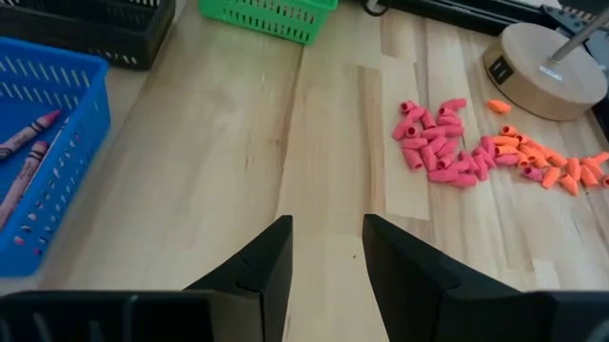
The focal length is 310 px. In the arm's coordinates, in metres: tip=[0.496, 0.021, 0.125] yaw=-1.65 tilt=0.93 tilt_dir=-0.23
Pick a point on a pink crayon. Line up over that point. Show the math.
Pink crayon: at (17, 141)
Where the gripper would land: (282, 293)
Error right in the picture ≈ -0.200 m
Error up in the picture ≈ 0.093 m
Picture right, in the arm's axes = (cos(yaw), sin(yaw)) = (cos(-1.65), sin(-1.65)) = (-0.079, -0.997)
Picture up, in the arm's axes = (-sin(yaw), cos(yaw)) = (0.997, -0.079)
Move = error right × picture right + error up × picture up = -0.200 × (-0.079, -0.997) + 0.093 × (0.997, -0.079) = (0.109, 0.192) m
New position = tip + move = (0.496, 0.021) + (0.109, 0.192) = (0.605, 0.213) m
Distance to move = √(0.109² + 0.192²) = 0.221 m
Already lined up (within 0.02 m)? 0.221 ≥ 0.02, so no
